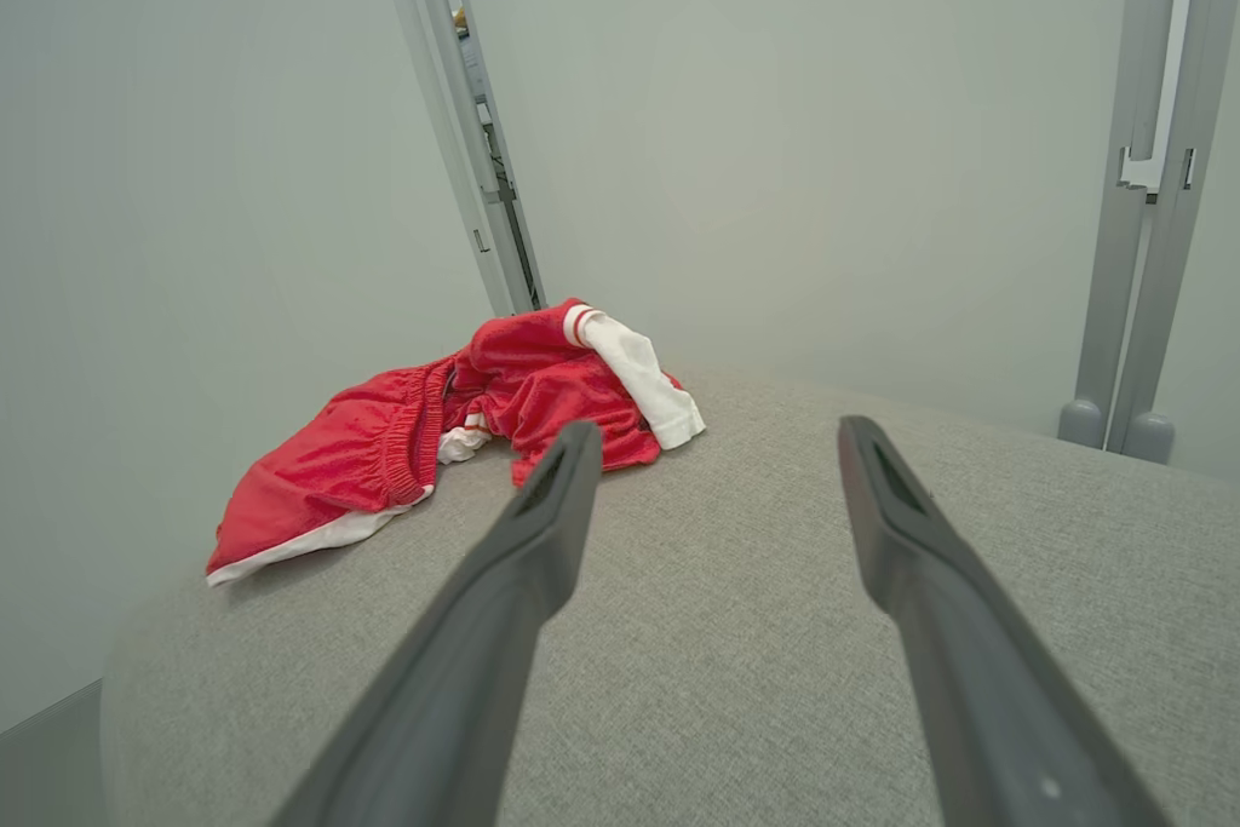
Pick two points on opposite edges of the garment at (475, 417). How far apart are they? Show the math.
True span ≈ 30.0 cm
Edges: (238, 485), (658, 366)
Span in pixels = √((658 - 238)² + (485 - 366)²) = 437 px
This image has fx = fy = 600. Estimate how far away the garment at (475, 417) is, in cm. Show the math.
Depth = focal length × true span / span in pixels = 600 × 30.0 / 437 = 41.2 cm
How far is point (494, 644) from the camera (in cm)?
7.0
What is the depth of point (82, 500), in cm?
68.1
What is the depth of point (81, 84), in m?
0.60
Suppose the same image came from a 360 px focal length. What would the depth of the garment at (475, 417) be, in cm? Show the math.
Depth = focal length × true span / span in pixels = 360 × 30.0 / 437 = 24.7 cm
